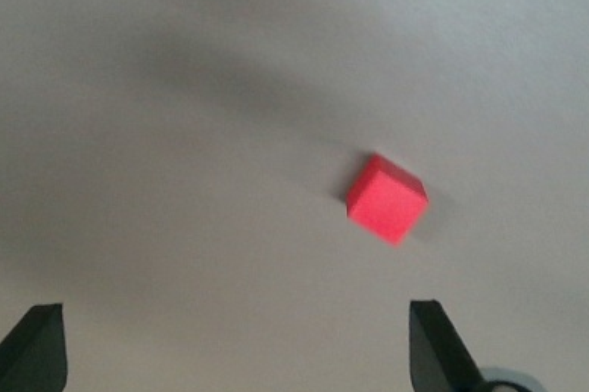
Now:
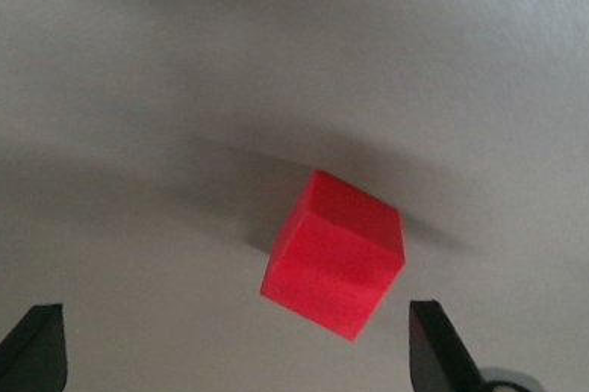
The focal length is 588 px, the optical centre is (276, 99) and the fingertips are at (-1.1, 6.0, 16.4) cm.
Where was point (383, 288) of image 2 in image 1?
[415, 214]
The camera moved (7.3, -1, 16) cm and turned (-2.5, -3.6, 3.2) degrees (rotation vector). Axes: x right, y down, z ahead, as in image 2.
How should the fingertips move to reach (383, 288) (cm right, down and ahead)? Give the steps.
Same point in image 1: (415, 214)
Lens distortion: small
With the camera's turn undone = (415, 214) rotated by (2.5, 3.6, -3.2) degrees = (459, 180)
Parallax in y = 180 − 288 = -108 px
Pixels from centre = 180 − 99 = 81 px
Depth = (focal length × move down − pixels from centre × move ahead) ÷ parallax = (588 × (-1) − 81 × 16) ÷ (-108) = (-588 − 1296) ÷ (-108) = -1884 ÷ (-108) = 17.4 cm
Right of the camera = (x − centre x) × depth ÷ focal length = (383 − 276) × 17.4 ÷ 588 = 3.2 cm
Down from the camera = (y − centre y) × depth ÷ focal length = (288 − 99) × 17.4 ÷ 588 = 5.6 cm
Offset = (right, down, depth) − fingertips = (3.2, 5.6, 17.4) − (-1.1, 6.0, 16.4) = (4.3, -0.4, 1.0) cm
Between the fingers? maybe
